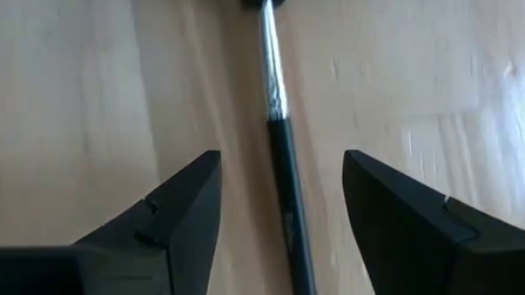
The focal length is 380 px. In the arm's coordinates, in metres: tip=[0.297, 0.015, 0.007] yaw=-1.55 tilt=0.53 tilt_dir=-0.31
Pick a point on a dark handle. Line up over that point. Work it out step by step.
Dark handle: at (281, 128)
Going straight down, the gripper lands at: (273, 161)
Gap right in the image: about 0.002 m
Gap up in the image: about 0.011 m
Image right, in the arm's axes = (cos(yaw), sin(yaw)) = (cos(-1.55), sin(-1.55)) = (0.021, -1.000)
Image up, in the arm's axes = (-sin(yaw), cos(yaw)) = (1.000, 0.021)
Move = gap right * image right + gap up * image up = 0.002 * (0.021, -1.000) + 0.011 * (1.000, 0.021) = (0.011, -0.002) m
Goal = tip + move = (0.297, 0.015) + (0.011, -0.002) = (0.308, 0.013) m
Distance to move = sqrt(0.011^2 + (-0.002)^2) = 0.011 m
Lined up before the move (within 0.02 m)? 0.011 < 0.02, so yes
